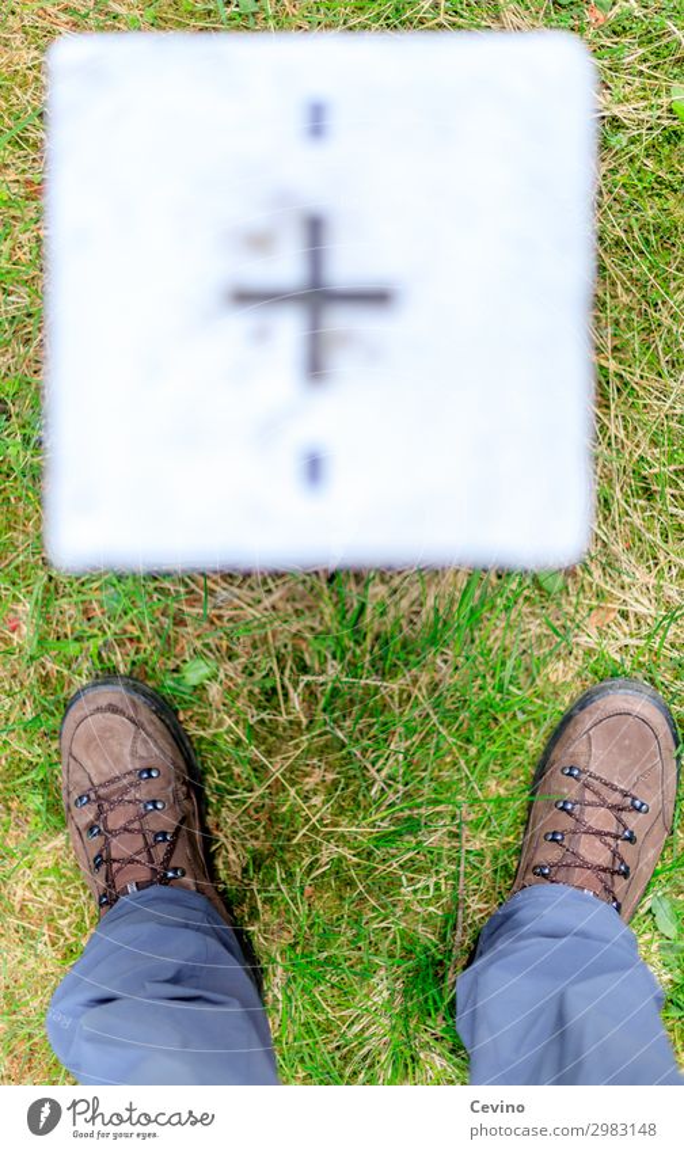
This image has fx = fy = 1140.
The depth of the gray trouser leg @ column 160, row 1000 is 84.0 centimetres.
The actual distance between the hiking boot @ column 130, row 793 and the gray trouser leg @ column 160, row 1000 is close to 18.4 centimetres.
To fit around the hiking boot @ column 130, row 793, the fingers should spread 11.2 centimetres.
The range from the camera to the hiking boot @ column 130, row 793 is 96.3 centimetres.
